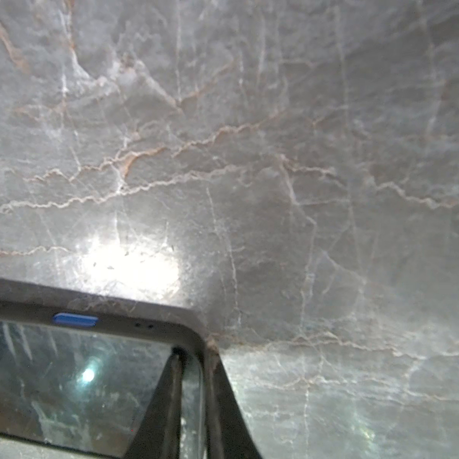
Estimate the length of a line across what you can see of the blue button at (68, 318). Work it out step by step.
True span ≈ 1.9 cm
Edge pixels: (52, 317), (96, 322)
Span in pixels = √((96 - 52)² + (322 - 317)²) = 44 px
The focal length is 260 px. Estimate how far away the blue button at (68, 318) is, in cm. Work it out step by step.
Depth = focal length · true span / span in pixels = 260 · 1.9 / 44 = 11.2 cm
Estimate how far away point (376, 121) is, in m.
0.067
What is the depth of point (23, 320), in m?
0.105
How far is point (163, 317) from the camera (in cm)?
10.1
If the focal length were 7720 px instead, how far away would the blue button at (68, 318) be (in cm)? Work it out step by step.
Depth = focal length · true span / span in pixels = 7720 · 1.9 / 44 = 333.4 cm
